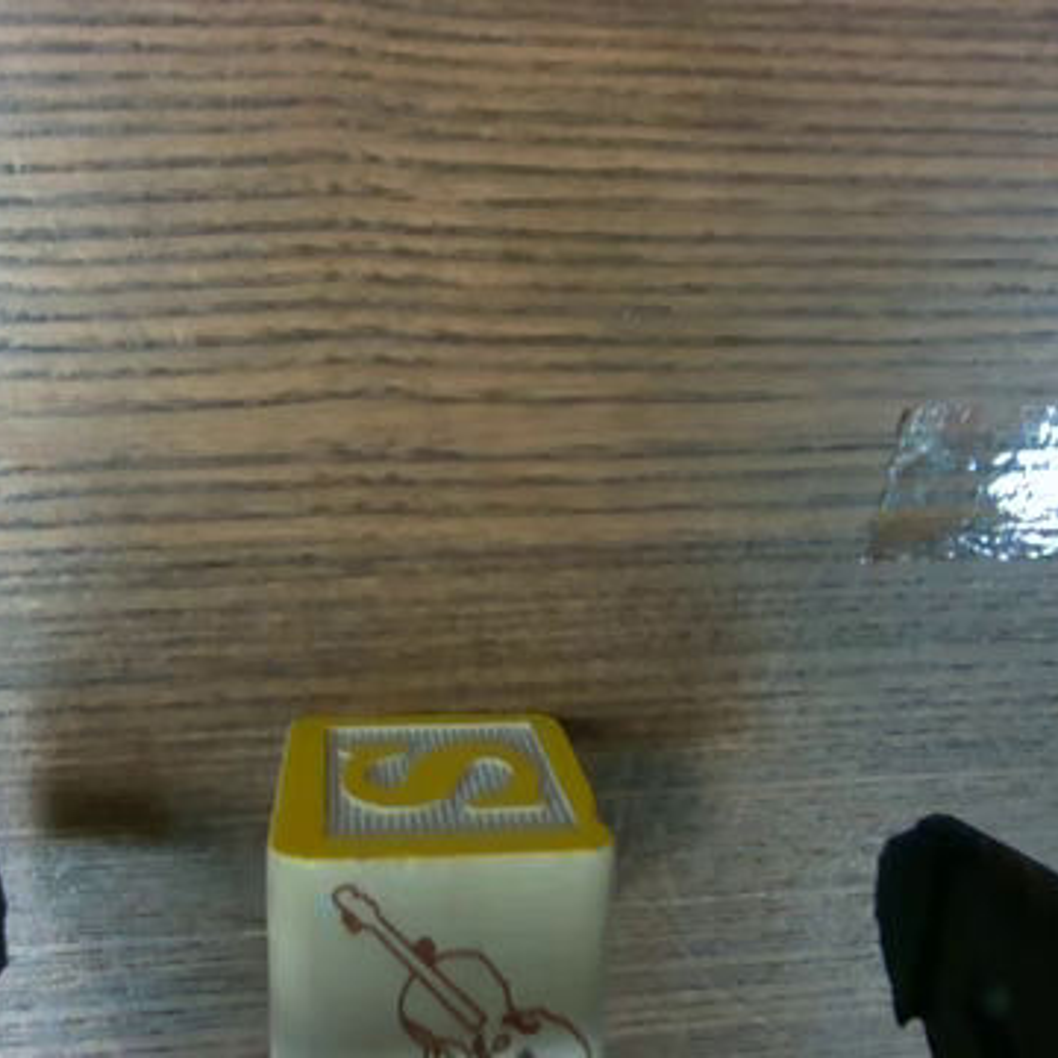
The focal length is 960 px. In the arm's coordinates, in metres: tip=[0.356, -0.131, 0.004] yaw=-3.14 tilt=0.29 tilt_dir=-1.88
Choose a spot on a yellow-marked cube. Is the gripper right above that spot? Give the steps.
Yellow-marked cube: at (439, 850)
Spot straight below the gripper: (446, 868)
Error right in the image ≈ -0.002 m
Error up in the image ≈ 0.010 m
Image right, in the arm's axes = (cos(yaw), sin(yaw)) = (cos(-3.14), sin(-3.14)) = (-1.000, -0.002)
Image up, in the arm's axes = (-sin(yaw), cos(yaw)) = (0.002, -1.000)
Move = error right × image right + error up × image up = -0.002 × (-1.000, -0.002) + 0.010 × (0.002, -1.000) = (0.002, -0.010) m
New position = tip + move = (0.356, -0.131) + (0.002, -0.010) = (0.358, -0.141) m
Length of the move = √(0.002² + (-0.010)²) = 0.010 m
Lined up (within 0.02 m)? 0.010 < 0.02, so yes
